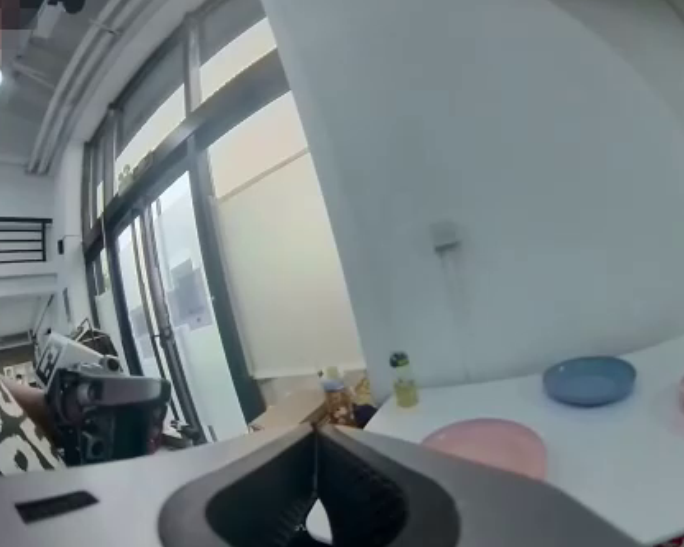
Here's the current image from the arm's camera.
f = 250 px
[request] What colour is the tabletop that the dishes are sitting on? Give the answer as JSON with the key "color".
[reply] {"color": "white"}
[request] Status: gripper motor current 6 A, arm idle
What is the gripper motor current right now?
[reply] 6 A
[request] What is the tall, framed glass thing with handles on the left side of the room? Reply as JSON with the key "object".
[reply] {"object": "door"}
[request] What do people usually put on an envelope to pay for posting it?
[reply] A postage stamp
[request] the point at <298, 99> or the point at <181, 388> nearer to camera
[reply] The point at <298, 99>
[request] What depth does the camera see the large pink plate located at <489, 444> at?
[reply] 40 centimetres
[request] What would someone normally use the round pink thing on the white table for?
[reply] It looks like a plate, which is normally used for serving or holding food.
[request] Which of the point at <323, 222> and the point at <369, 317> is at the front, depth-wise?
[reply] The point at <369, 317>
